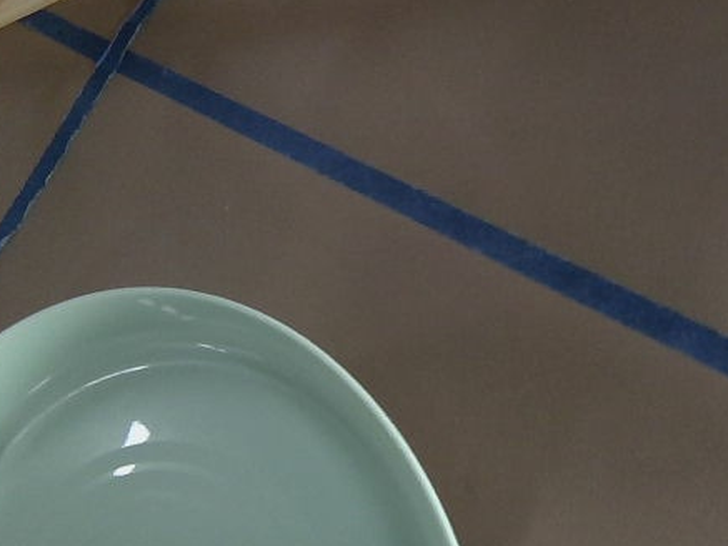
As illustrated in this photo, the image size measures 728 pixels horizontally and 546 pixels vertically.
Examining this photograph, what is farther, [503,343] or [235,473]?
[503,343]

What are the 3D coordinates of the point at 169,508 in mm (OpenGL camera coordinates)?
(-52, -63, -211)

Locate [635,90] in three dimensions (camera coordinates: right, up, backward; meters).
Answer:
(0.084, 0.057, -0.236)

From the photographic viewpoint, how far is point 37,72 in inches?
13.08

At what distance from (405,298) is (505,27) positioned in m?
0.096

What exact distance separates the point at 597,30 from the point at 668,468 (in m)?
0.138

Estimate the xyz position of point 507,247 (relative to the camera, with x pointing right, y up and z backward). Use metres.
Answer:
(0.045, 0.008, -0.240)

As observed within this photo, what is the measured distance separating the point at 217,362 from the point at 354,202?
0.074m

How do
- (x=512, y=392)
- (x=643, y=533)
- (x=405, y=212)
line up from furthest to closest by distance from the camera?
(x=405, y=212), (x=512, y=392), (x=643, y=533)

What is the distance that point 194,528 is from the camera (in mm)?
207

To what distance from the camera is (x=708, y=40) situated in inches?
9.13

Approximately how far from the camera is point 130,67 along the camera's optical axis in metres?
0.313

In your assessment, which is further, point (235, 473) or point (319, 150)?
point (319, 150)

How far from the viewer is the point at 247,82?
0.954 feet

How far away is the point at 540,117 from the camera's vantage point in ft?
0.804

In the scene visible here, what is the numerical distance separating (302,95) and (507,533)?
164mm

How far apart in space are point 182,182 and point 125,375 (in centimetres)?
9.2

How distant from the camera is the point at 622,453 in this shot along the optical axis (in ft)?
0.705

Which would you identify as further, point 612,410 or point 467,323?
point 467,323

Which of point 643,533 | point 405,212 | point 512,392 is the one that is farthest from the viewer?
point 405,212

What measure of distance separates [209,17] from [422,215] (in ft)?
0.403

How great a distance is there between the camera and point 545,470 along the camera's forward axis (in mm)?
223

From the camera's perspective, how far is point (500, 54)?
0.255m
